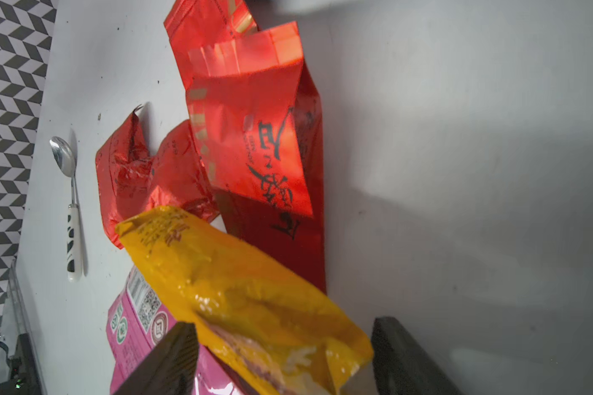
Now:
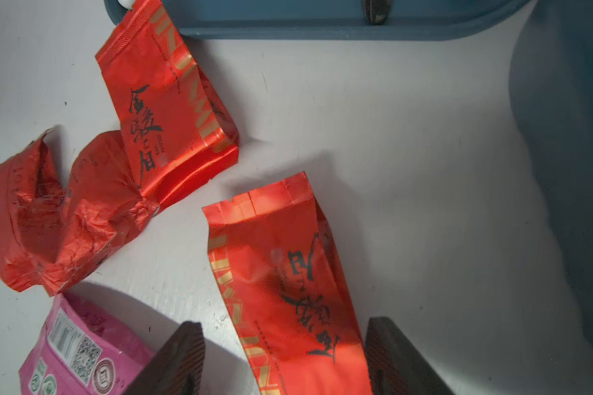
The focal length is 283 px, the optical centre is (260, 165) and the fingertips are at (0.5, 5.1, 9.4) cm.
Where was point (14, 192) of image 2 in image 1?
[113, 153]
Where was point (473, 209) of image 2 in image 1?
out of view
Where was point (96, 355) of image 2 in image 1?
[156, 307]
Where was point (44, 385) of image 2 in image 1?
[119, 325]
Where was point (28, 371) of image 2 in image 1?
[112, 311]
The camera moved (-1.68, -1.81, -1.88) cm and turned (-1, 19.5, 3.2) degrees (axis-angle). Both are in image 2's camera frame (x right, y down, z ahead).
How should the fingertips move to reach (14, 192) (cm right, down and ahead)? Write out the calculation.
Same point in image 1: (113, 153)
Lens distortion: small
With the camera's turn undone = (113, 153) rotated by (1, -19.5, -3.2) degrees = (-44, 158)
Parallax in x = -44 − 14 = -58 px
Pixels from centre = -44 − 260 = -304 px
Depth = (focal length × move right − pixels from centre × move ahead) ÷ parallax = (283 × (-1.68) − (-304) × (-1.88)) ÷ (-58) = (-475.44 − 571.52) ÷ (-58) = -1046.96 ÷ (-58) = 18.1 cm
Right of the camera = (x − centre x) × depth ÷ focal length = (14 − 260) × 18.1 ÷ 283 = -15.7 cm
Down from the camera = (y − centre y) × depth ÷ focal length = (192 − 165) × 18.1 ÷ 283 = 1.7 cm
Offset = (right, down, depth) − fingertips = (-15.7, 1.7, 18.1) − (0.5, 5.1, 9.4) = (-16.2, -3.4, 8.7) cm
Between the fingers? no
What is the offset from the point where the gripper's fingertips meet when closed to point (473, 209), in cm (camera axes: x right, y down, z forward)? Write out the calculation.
Same point in image 1: out of view, so can't triangulate
Estimated depth ≈ 10.8 cm
Right of the camera ≈ 8.1 cm
Down from the camera ≈ 1.5 cm
Offset = (right, down, depth) − fingertips = (8.1, 1.5, 10.8) − (0.5, 5.1, 9.4) = (7.6, -3.6, 1.4) cm
Between the fingers? no
